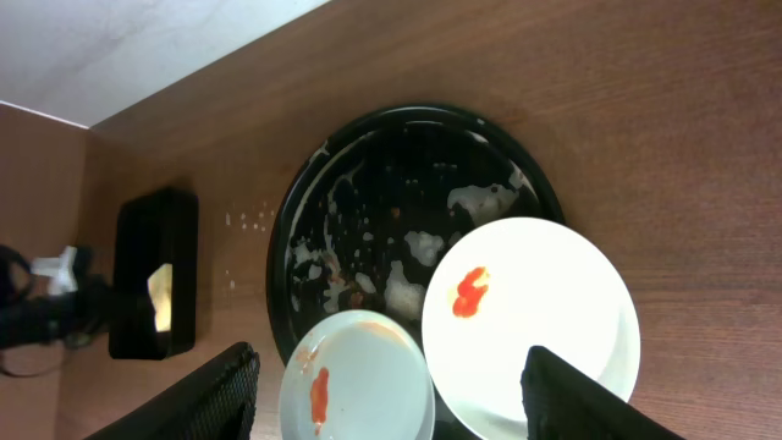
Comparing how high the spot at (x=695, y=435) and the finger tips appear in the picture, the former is lower.
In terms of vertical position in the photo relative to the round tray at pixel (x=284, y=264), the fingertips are further down.
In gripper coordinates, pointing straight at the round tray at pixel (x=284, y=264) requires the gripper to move down.
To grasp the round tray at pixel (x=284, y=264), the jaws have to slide left.
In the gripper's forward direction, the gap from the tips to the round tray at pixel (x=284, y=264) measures 0.377 meters.
